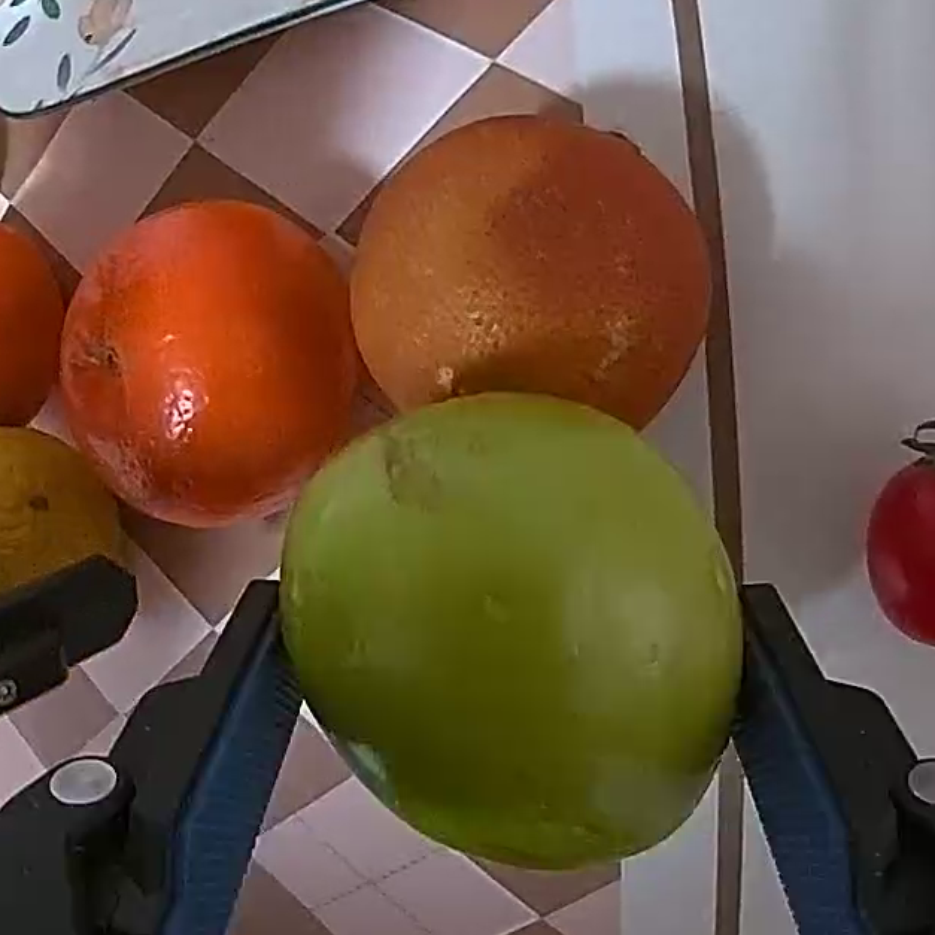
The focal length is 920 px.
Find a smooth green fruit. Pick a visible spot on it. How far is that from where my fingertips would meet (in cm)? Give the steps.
Where the fingertips would meet: at (515, 619), depth ≈ 12.9 cm
Smooth green fruit: at (510, 627), depth ≈ 8.6 cm
Ahead = object depth - fingertip depth = 8.6 - 12.9 = -4.3 cm
Right of the fingertips ≈ -0.1 cm
Down from the fingertips ≈ -1.1 cm
Distance = sqrt(ahead^2 + right^2 + down^2) = sqrt((-4.3)^2 + (-0.1)^2 + (-1.1)^2) = 4.4 cm
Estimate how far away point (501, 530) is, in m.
0.089
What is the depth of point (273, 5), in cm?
17.7
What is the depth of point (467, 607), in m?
0.087
